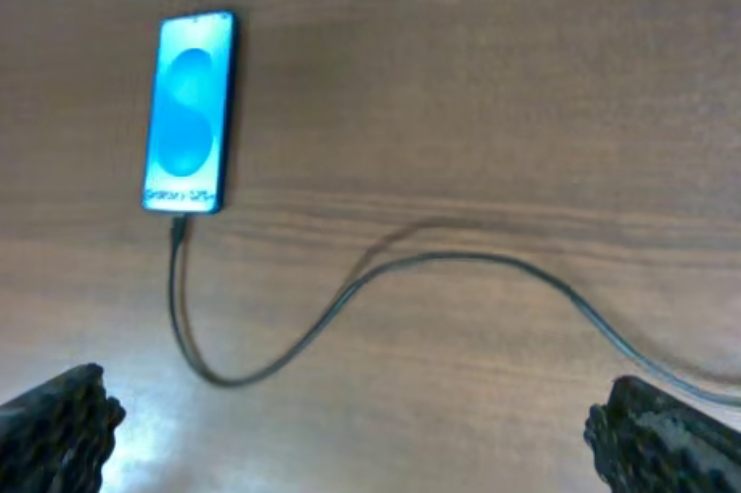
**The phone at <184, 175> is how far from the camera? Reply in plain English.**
The phone at <184, 175> appears at a camera distance of 40.5 cm.

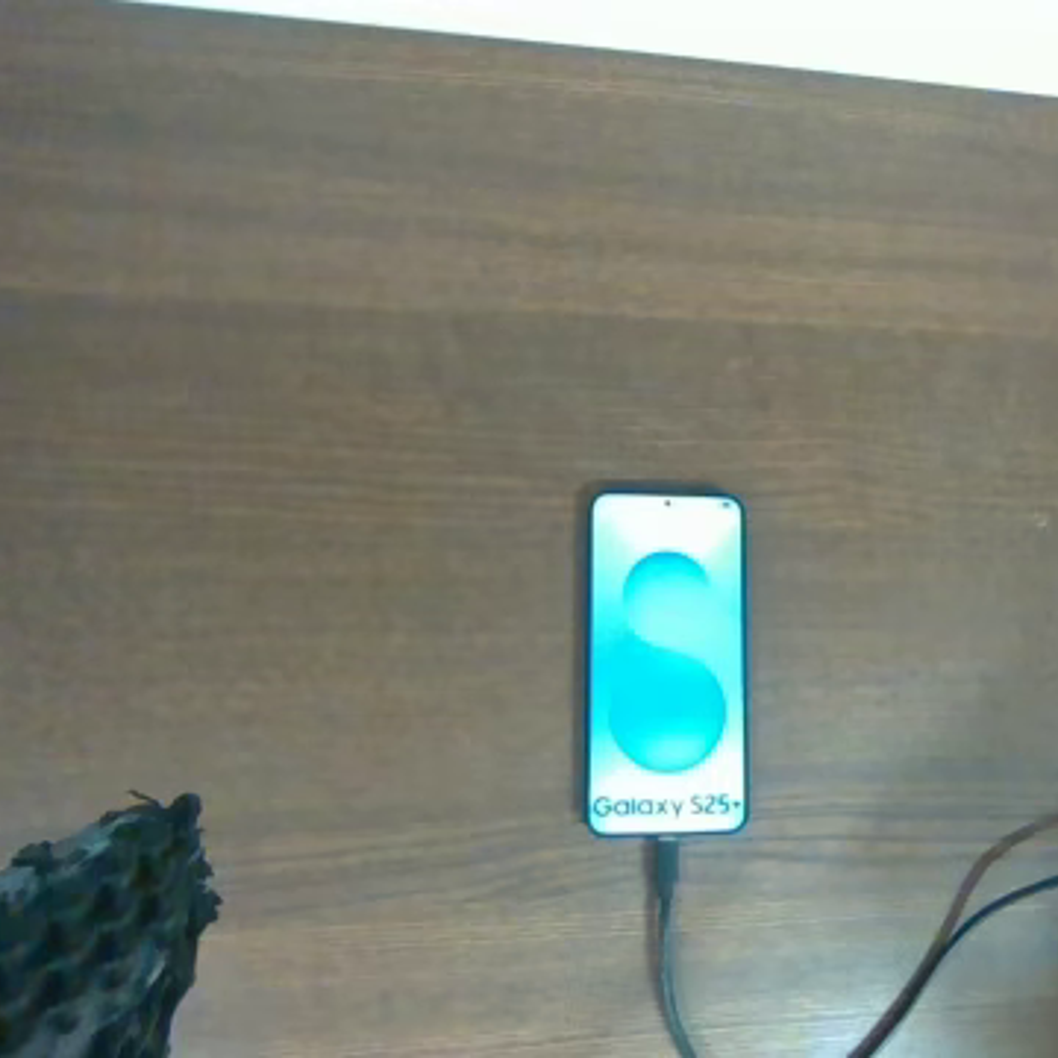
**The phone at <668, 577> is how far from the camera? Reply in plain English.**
The phone at <668, 577> appears at a camera distance of 45.2 cm.

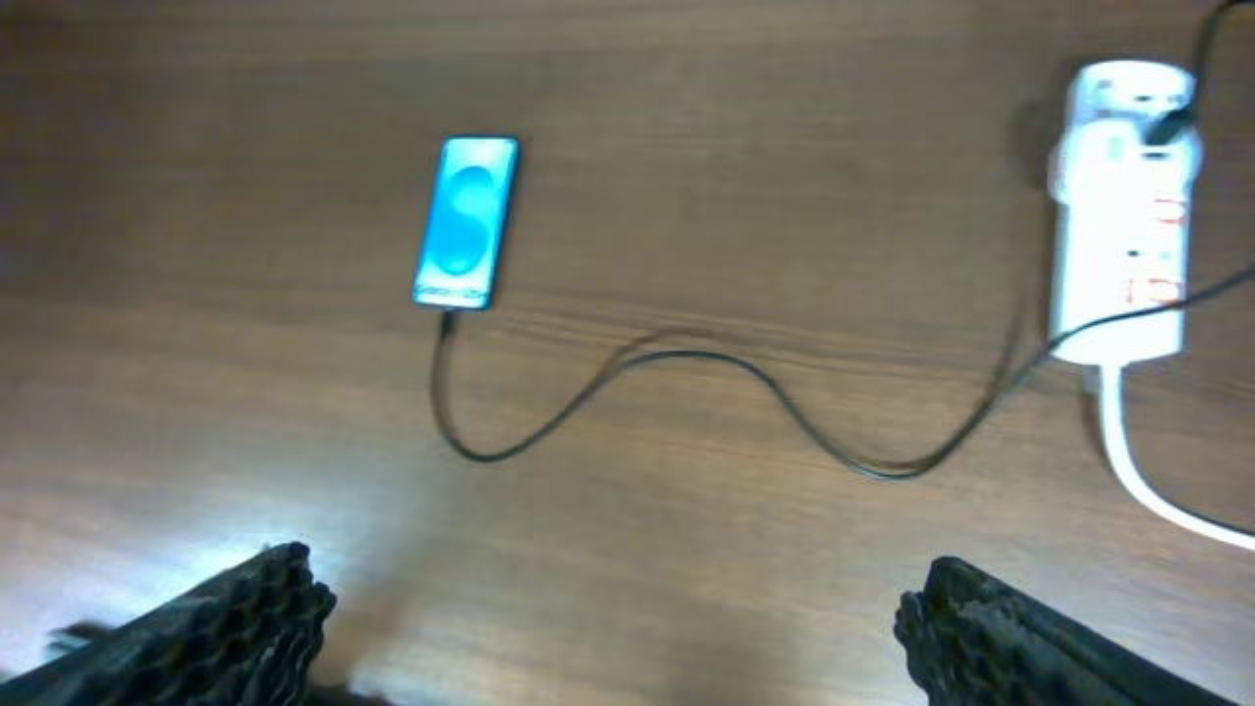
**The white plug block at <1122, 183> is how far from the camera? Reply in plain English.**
The white plug block at <1122, 183> appears at a camera distance of 39.5 cm.

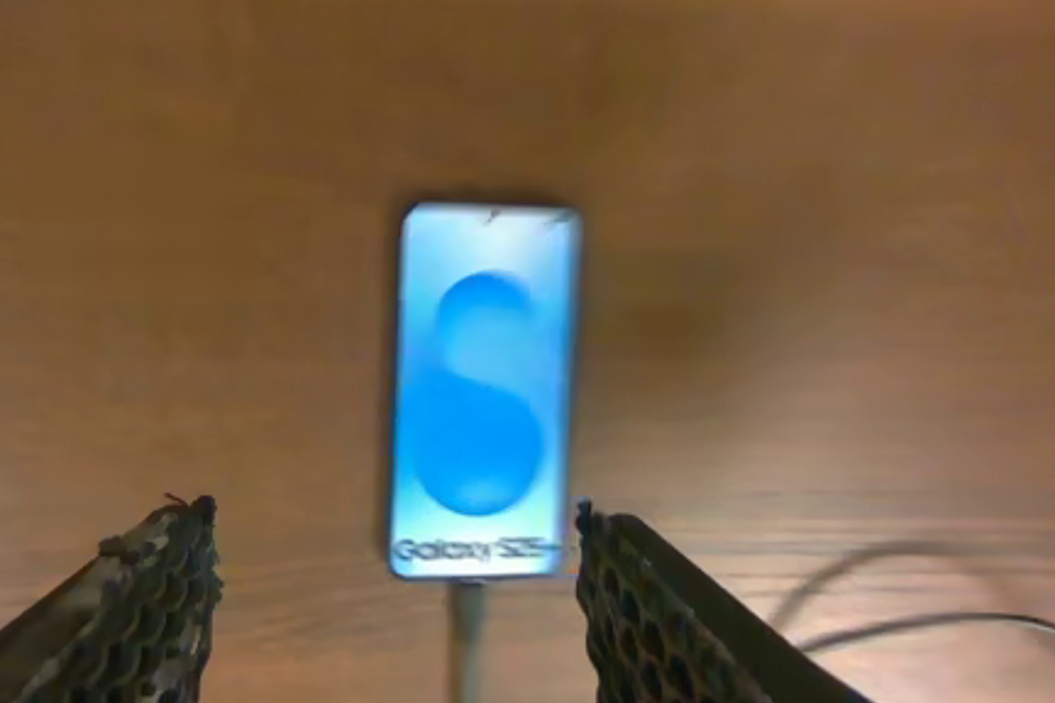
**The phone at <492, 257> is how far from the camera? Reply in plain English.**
The phone at <492, 257> appears at a camera distance of 32.5 cm.

